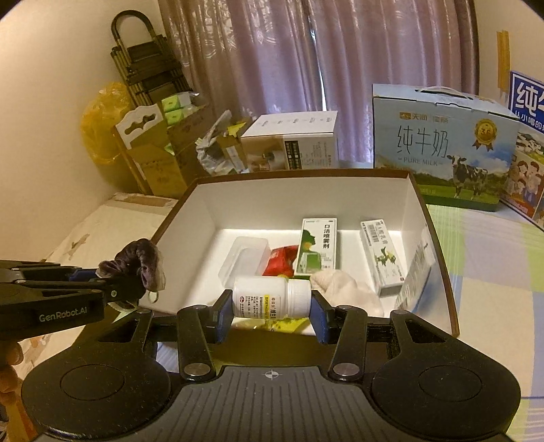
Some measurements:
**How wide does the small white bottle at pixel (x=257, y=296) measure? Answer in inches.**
0.9 in

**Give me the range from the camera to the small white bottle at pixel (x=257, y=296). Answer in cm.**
13.1 cm

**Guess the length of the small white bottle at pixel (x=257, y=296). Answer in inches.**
1.6 in

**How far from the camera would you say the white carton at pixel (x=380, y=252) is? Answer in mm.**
336 mm

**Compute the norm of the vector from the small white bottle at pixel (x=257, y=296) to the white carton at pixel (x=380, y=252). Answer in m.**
0.260 m

